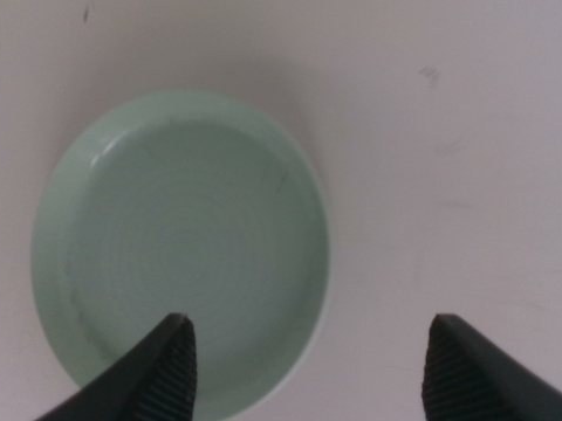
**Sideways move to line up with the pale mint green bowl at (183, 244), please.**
Left: 6.7 cm

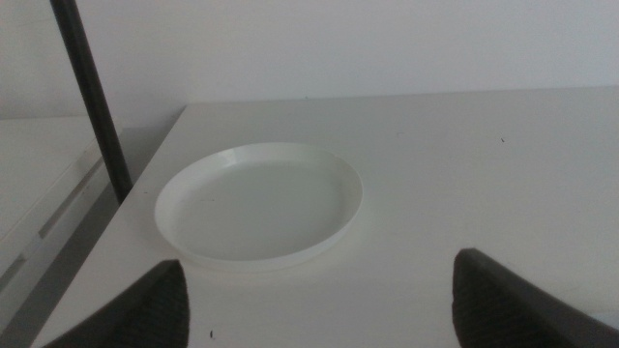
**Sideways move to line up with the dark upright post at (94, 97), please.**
Left: 22.2 cm

